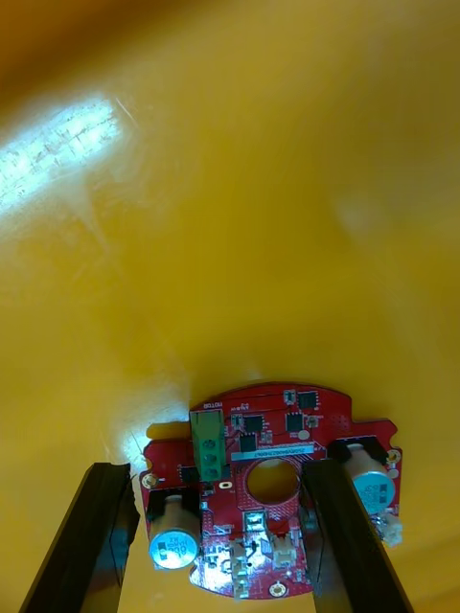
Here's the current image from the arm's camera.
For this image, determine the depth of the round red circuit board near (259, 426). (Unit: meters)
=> ~0.123 m
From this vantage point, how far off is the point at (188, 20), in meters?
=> ~0.082 m
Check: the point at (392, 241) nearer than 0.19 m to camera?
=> yes
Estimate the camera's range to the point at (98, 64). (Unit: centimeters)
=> ~8.4 cm
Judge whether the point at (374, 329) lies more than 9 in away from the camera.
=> no
